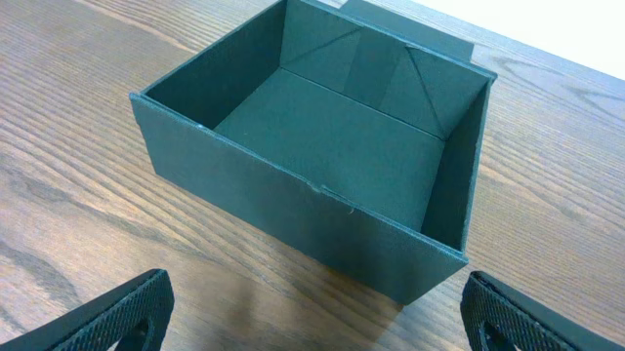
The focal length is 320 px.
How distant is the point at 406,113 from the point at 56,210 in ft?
0.984

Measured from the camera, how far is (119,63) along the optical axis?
1.019ft

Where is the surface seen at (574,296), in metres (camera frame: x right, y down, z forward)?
(0.200, 0.093, 0.241)

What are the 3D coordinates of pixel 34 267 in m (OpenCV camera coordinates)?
(-0.169, 0.055, 0.190)

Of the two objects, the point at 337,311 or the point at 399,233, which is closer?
the point at 399,233

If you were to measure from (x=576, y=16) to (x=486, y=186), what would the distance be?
1.262 feet

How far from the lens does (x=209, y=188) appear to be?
0.710 feet

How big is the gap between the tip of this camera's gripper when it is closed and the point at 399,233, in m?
0.075

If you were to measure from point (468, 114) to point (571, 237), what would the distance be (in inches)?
5.59

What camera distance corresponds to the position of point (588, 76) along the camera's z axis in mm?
475

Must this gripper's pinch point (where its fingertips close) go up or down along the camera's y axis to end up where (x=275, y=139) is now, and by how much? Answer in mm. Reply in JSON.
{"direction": "up", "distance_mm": 66}

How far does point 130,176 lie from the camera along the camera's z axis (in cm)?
23.8

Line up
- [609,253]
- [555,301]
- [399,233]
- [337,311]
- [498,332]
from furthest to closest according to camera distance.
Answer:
[609,253] > [555,301] > [337,311] > [399,233] > [498,332]

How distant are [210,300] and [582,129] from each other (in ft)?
1.497

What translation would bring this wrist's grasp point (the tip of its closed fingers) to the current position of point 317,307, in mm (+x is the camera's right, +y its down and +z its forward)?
(3, 51, 109)

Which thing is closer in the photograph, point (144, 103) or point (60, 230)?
point (144, 103)

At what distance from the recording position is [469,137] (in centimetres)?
23.6

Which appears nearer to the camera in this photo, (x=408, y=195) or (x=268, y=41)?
(x=408, y=195)

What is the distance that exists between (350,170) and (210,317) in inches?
6.15

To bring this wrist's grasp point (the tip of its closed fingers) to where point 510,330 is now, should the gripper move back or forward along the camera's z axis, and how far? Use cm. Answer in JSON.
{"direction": "back", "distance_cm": 2.2}

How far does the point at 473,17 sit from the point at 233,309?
1.865 feet

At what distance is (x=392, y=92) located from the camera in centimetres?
30.9

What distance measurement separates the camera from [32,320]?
0.571 ft

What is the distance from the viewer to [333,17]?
0.283 m

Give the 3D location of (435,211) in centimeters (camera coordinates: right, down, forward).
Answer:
(9.0, 2.6, 23.6)

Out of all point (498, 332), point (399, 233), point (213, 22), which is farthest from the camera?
point (213, 22)

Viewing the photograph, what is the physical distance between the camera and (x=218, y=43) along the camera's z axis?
0.730ft
